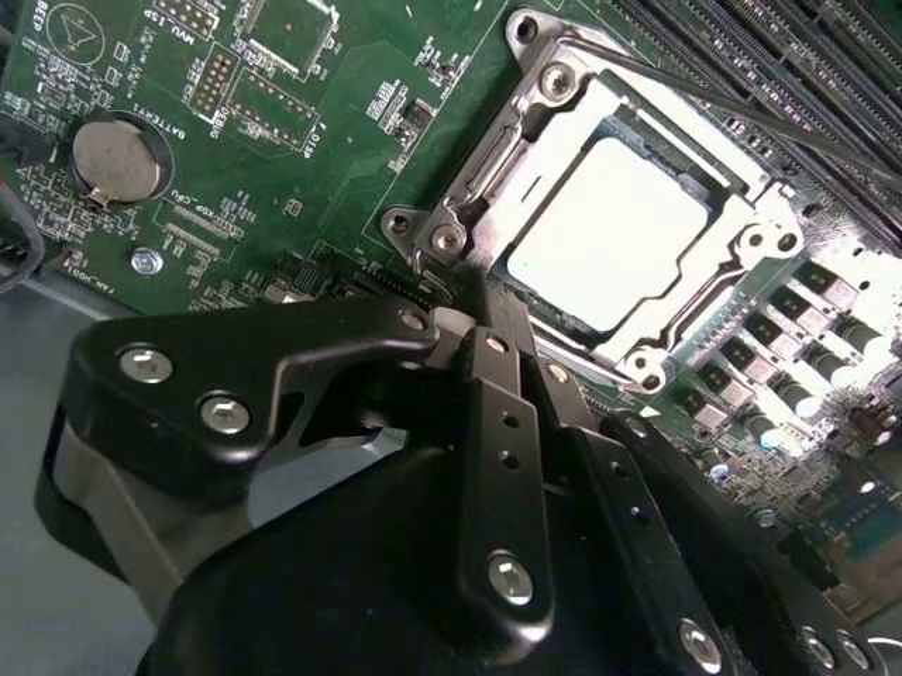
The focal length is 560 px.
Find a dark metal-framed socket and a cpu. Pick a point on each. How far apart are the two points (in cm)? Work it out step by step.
Dark metal-framed socket: pixel (465, 192), depth ≈ 14.2 cm
Cpu: pixel (605, 233), depth ≈ 14.7 cm
Offset across the image ≈ 3.8 cm
Depth offset = 14.7 − 14.2 = 0.5 cm
Distance = √(offset across the image² + depth offset²) = √(3.8² + 0.5²) = 3.8 cm
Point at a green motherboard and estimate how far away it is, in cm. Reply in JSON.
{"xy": [326, 168], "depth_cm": 14.4}
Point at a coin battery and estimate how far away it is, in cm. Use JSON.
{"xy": [117, 157], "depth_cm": 13.5}
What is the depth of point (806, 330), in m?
0.166
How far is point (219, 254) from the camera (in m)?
0.154
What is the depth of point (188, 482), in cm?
6.7
